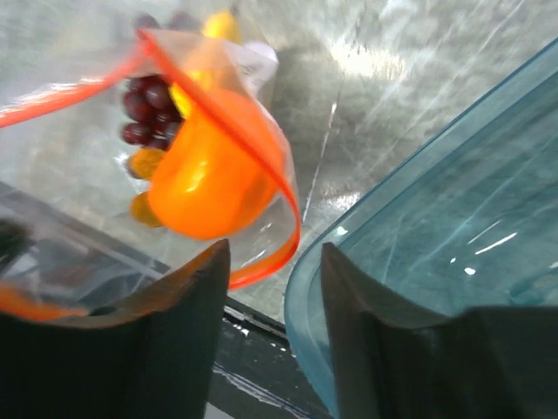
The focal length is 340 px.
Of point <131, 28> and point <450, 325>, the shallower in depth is point <450, 325>.
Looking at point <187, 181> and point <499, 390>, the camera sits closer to point <499, 390>.
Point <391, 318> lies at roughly 0.070 metres from the camera.
